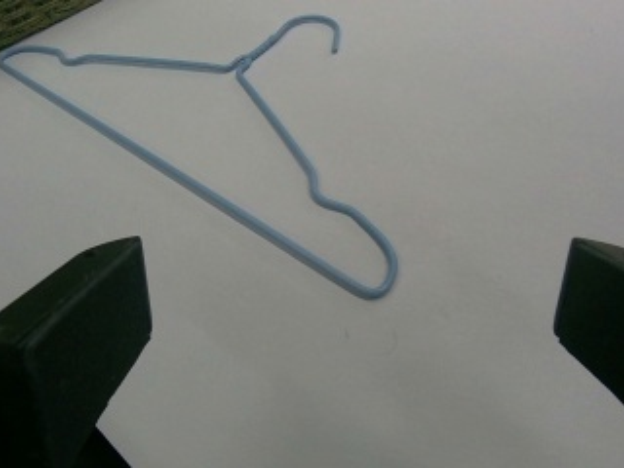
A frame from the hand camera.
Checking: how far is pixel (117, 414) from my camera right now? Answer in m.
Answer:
0.187 meters
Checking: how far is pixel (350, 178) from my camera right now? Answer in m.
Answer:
0.258 meters
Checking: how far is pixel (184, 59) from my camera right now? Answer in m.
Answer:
0.347 meters
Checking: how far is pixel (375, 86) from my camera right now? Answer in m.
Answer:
0.308 meters
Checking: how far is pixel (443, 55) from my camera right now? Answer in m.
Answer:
0.323 meters
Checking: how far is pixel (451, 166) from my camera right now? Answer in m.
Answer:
0.257 meters
